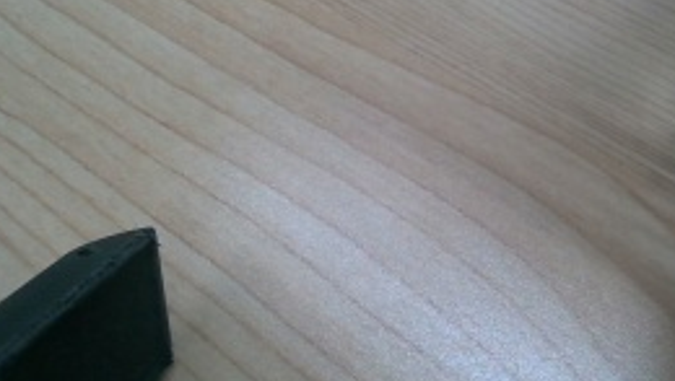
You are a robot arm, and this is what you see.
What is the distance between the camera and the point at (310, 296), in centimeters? around 10.1 centimeters
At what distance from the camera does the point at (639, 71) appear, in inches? around 4.7 inches
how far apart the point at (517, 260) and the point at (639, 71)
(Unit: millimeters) around 54 millimeters
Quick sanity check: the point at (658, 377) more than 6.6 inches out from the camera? no
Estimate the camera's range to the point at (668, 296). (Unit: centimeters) around 9.5 centimeters
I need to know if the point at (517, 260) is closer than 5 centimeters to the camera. no
